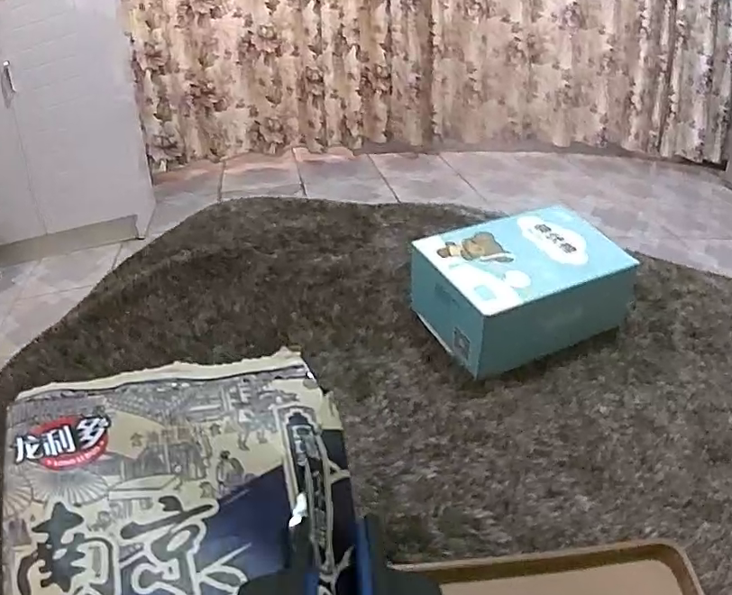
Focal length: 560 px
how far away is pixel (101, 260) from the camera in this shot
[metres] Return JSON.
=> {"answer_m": 1.57}
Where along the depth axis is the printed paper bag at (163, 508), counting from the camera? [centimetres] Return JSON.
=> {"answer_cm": 12}
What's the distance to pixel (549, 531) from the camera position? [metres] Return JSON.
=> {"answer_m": 0.20}
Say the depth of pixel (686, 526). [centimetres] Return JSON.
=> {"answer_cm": 20}
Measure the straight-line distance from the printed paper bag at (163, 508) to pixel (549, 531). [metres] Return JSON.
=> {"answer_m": 0.16}
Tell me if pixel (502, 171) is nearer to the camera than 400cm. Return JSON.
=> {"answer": true}
